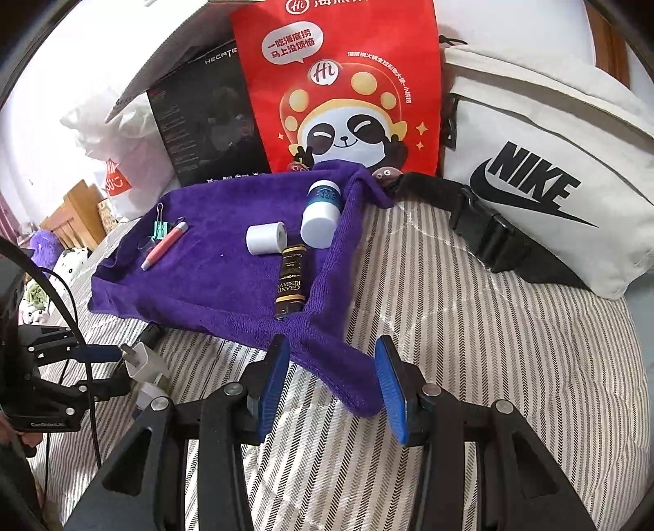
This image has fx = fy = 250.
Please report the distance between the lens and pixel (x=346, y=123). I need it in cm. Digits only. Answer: 24.7
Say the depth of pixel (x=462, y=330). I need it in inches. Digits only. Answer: 6.2
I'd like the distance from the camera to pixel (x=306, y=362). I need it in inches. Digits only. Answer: 5.8
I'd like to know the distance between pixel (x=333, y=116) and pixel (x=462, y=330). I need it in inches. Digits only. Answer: 10.0
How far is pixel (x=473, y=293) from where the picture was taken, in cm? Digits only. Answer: 17.8
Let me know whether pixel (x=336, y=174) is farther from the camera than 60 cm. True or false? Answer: false
